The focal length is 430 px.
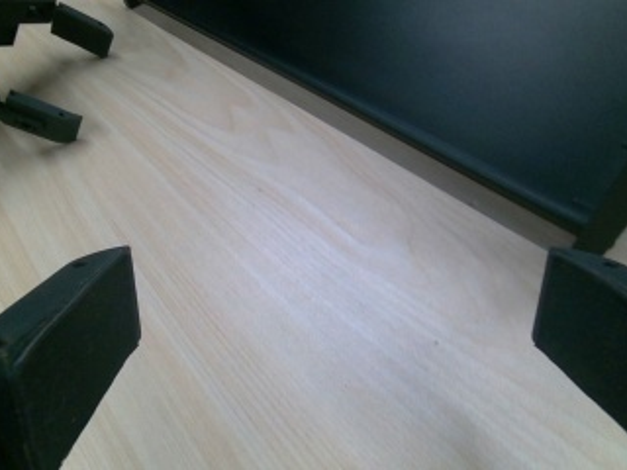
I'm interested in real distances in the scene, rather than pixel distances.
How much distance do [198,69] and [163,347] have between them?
0.647ft

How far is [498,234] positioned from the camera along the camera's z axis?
0.190m

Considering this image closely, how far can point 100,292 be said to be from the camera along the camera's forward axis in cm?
7.7

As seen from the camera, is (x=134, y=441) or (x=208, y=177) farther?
(x=208, y=177)

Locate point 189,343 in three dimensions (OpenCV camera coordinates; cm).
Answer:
(-5.3, 4.6, 17.9)

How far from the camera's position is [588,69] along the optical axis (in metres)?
0.215

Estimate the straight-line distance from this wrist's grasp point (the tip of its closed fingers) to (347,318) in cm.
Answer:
7.0

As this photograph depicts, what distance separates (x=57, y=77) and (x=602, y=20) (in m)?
0.358

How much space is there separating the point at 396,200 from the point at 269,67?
12.0cm

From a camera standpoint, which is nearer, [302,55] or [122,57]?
[302,55]

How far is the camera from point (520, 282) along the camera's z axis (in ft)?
0.578

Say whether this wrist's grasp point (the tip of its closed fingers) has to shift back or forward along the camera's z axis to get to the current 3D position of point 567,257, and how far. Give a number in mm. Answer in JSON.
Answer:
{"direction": "back", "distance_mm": 25}

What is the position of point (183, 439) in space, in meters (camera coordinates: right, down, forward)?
(-0.049, 0.077, 0.157)

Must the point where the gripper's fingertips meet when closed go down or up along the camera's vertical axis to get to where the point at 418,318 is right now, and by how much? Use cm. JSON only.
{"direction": "down", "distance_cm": 2.7}

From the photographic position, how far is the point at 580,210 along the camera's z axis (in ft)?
0.567

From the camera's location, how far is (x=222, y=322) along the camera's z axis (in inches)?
7.18

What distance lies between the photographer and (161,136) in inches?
10.07

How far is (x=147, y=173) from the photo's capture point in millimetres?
240

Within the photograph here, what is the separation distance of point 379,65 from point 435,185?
8.4cm

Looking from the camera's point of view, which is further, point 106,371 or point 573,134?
point 573,134

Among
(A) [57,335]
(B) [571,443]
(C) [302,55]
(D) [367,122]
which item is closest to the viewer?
(A) [57,335]

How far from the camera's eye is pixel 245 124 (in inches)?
9.83

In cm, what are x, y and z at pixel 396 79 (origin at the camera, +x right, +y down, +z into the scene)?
(4.5, -8.5, 23.4)

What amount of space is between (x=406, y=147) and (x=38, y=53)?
318 mm

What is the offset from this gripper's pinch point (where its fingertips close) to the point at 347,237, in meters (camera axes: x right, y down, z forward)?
(0.011, -0.005, 0.085)

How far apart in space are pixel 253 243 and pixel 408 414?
0.099m

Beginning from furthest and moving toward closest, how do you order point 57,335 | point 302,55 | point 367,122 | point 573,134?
point 302,55 → point 367,122 → point 573,134 → point 57,335
